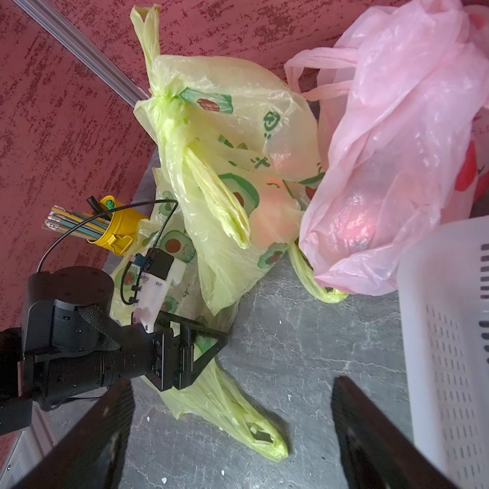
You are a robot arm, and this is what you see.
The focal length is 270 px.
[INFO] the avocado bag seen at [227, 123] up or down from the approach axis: up
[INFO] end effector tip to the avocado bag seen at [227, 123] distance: 0.214 m
